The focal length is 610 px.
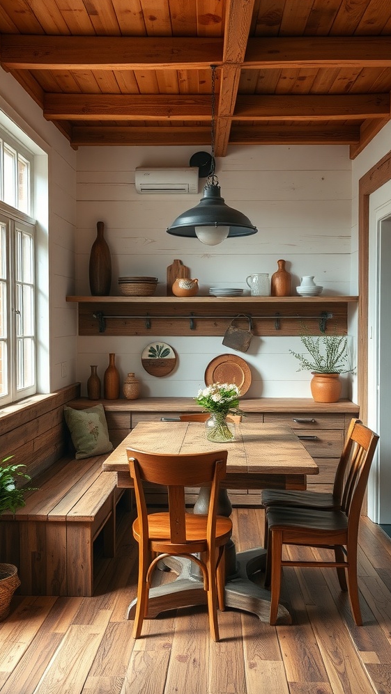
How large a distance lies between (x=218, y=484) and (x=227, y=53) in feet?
6.78

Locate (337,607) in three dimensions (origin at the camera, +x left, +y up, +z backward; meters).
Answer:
(-0.69, -1.27, -2.97)

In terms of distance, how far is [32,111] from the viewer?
375 centimetres

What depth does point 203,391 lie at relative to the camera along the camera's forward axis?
3.25 metres

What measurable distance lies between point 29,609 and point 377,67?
3471 mm

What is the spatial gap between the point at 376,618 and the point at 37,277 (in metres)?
2.86

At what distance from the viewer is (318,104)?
4050 mm

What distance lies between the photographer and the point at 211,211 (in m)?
2.80

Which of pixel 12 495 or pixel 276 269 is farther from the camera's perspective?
pixel 276 269

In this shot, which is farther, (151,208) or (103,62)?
(151,208)

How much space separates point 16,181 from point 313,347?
256 cm

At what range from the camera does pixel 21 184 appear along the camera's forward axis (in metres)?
3.89

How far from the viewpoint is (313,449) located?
450cm

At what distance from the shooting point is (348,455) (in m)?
3.18

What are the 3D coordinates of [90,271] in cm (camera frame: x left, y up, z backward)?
(82, 59, -479)

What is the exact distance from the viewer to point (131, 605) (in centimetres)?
282

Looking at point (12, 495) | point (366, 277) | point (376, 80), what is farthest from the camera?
point (366, 277)

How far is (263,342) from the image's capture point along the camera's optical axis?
4951mm

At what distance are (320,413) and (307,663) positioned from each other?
90.0 inches

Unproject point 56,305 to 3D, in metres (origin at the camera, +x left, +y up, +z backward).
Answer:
(0.99, 0.30, -4.35)

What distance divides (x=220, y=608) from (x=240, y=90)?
10.2 feet

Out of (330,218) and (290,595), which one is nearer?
(290,595)

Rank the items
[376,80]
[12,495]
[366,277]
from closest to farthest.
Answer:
[12,495] < [376,80] < [366,277]
